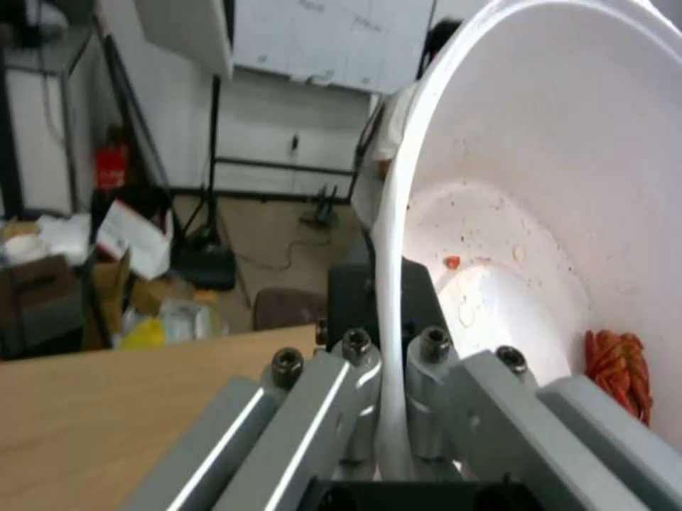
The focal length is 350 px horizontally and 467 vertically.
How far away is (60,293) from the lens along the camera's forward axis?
0.731m

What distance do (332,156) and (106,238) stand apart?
2.072m

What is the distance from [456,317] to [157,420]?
45.1 centimetres

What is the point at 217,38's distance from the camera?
1301 millimetres

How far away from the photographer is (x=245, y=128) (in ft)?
9.214

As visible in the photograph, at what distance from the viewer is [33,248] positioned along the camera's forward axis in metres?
0.825

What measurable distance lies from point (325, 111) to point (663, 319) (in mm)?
2992

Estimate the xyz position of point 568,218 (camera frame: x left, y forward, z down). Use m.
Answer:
(-0.149, 0.224, -0.018)

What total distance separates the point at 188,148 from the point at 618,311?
2.947 m

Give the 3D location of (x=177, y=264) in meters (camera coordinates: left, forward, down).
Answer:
(0.883, 1.887, 0.032)

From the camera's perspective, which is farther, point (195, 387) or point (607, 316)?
point (195, 387)

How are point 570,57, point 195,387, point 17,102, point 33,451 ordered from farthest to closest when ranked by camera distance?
point 17,102
point 195,387
point 33,451
point 570,57

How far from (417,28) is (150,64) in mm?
2084

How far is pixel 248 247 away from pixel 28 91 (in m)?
1.439

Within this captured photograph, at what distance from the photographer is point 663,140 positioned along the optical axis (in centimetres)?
18.8

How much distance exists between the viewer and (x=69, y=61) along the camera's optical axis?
141.5cm

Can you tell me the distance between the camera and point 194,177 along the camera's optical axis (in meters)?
2.827

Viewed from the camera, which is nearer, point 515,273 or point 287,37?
point 515,273

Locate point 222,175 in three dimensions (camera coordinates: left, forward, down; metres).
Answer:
(0.976, 2.869, -0.503)

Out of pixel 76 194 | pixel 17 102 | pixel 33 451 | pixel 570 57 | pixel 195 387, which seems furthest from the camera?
pixel 76 194

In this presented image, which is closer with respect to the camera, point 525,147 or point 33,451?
point 525,147

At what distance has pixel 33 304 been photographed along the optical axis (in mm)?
693

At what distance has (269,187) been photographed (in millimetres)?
3076
